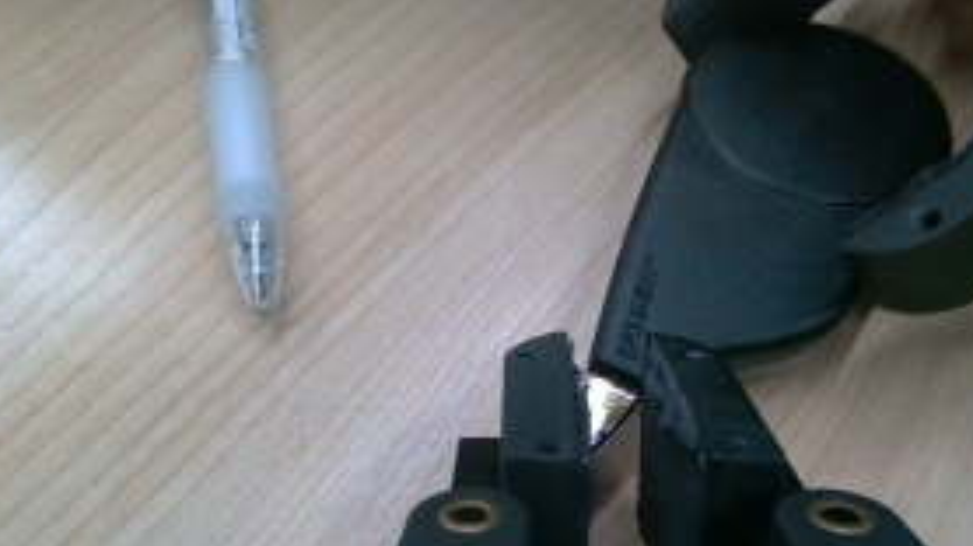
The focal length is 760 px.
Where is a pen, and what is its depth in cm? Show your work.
Location: (239, 117)
Edges: (211, 143), (270, 135)
Span in the image = √((270 - 211)² + (143 - 135)²) = 60 px
True span ≈ 1.0 cm
Depth = focal length × true span / span in the image = 760 × 1.0 / 60 = 12.7 cm
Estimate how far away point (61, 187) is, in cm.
13.8
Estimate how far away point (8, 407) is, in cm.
11.6
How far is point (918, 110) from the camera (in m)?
0.116
